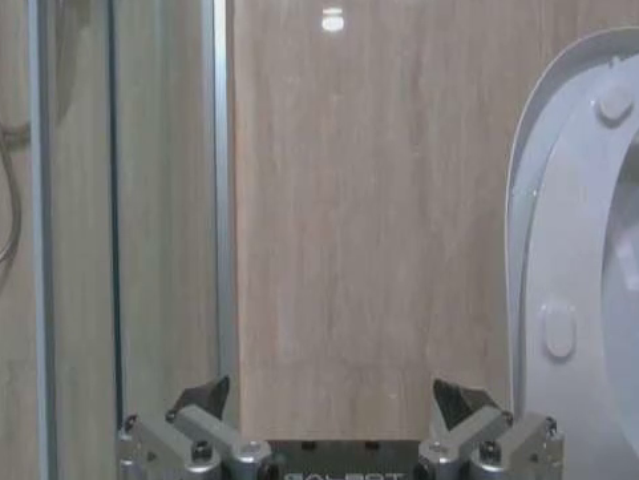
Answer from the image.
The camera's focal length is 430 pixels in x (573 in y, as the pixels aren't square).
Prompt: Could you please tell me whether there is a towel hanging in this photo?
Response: No, there is no towel to be seen in this photo.

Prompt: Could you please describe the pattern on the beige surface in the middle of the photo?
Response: It has a streaky, wood-like grain pattern.

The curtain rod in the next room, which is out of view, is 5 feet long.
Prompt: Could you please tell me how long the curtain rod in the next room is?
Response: The curtain rod in the next room is 5 feet long.

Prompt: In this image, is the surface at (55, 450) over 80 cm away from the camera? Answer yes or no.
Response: No.

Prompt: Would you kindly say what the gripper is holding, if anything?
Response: Nothing

